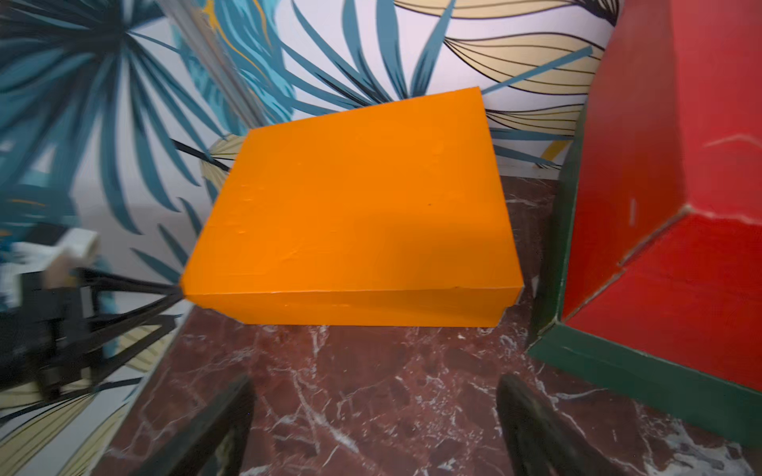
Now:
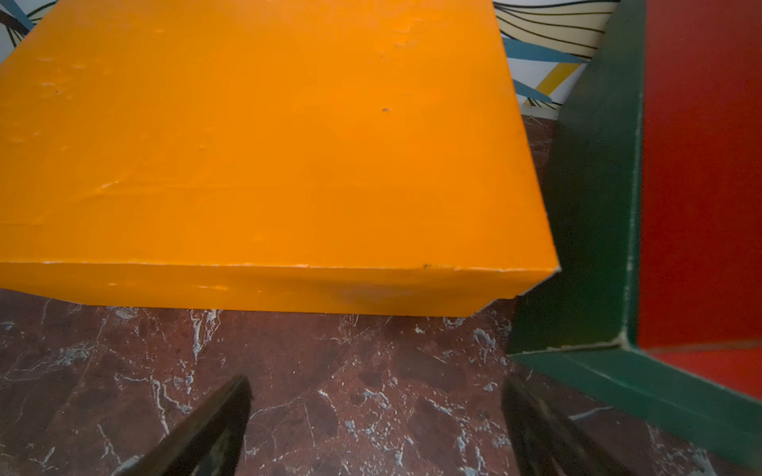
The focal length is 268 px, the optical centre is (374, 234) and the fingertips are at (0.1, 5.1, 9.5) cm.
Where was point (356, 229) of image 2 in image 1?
[419, 271]
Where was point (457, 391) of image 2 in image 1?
[490, 377]
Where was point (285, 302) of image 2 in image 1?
[374, 316]
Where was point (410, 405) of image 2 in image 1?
[458, 386]
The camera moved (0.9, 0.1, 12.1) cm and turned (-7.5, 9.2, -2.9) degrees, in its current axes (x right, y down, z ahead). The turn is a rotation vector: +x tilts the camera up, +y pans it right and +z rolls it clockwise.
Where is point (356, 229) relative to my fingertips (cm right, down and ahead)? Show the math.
Match in image 1: (419, 271)
Lens distortion: small, but non-square pixels can throw off triangulation
Depth by eye: about 11.5 cm
Right of the camera = (x - centre x) * depth / focal length = (356 - 374) * 11.5 / 268 = -0.8 cm
Down from the camera = (y - centre y) * depth / focal length = (229 - 234) * 11.5 / 268 = -0.2 cm
Offset = (right, down, depth) - fingertips = (-0.8, -0.2, 11.5) - (0.1, 5.1, 9.5) = (-0.9, -5.3, 2.0) cm
Between the fingers? no
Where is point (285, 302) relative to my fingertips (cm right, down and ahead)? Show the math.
Match in image 1: (374, 316)
Lens distortion: small
Corrected for the turn = (374, 316) rotated by (7.5, -9.2, 2.9) degrees = (328, 279)
Shift in x = 328 - 285 = 43 px
Pixels from centre = 328 - 374 = -46 px
Depth = (focal length * move right - pixels from centre * move ahead) / shift = (268 * 0.9 - (-46) * 12.1) / 43 = (241.2 - (-556.6)) / 43 = 797.8 / 43 = 18.6 cm
Right of the camera: about -6.2 cm
Down from the camera: about 4.4 cm
Offset = (right, down, depth) - fingertips = (-6.2, 4.4, 18.6) - (0.1, 5.1, 9.5) = (-6.3, -0.7, 9.1) cm
Between the fingers? no
